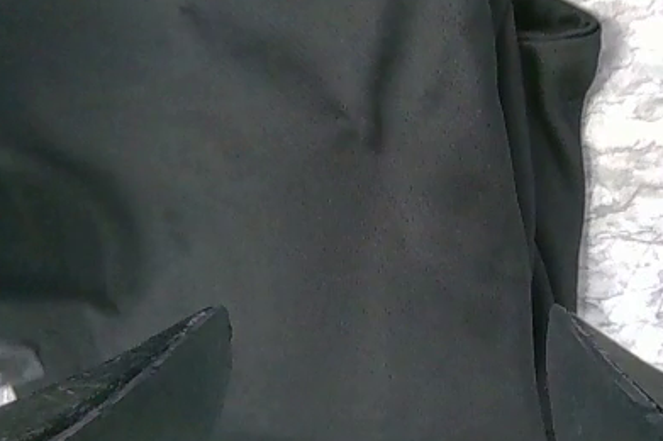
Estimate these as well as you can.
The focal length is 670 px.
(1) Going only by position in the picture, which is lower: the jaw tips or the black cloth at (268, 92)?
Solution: the jaw tips
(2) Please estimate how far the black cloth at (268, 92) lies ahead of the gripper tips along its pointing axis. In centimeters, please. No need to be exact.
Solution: 8 cm
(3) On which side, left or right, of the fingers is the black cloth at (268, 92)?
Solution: left
